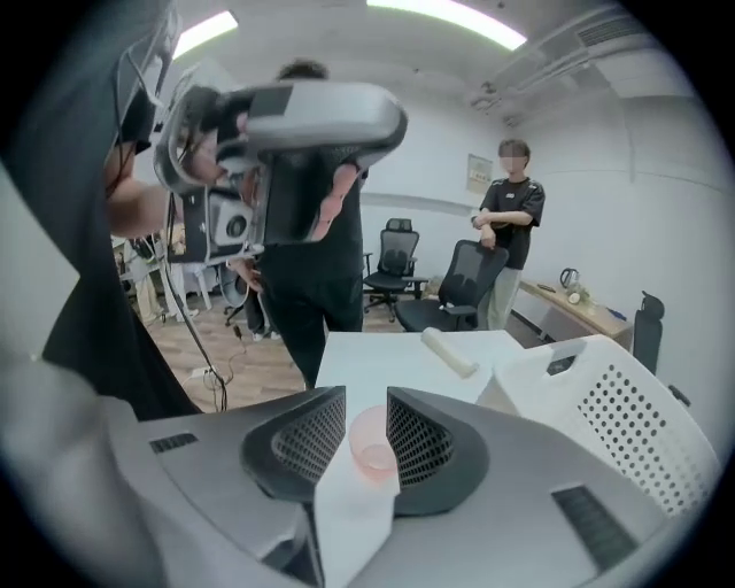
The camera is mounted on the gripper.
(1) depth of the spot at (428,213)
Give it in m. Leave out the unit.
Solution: 2.23
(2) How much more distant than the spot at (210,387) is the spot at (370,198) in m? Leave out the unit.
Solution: 1.14
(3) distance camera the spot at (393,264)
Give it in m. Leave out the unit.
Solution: 2.19
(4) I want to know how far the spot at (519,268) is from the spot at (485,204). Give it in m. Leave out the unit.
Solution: 0.54
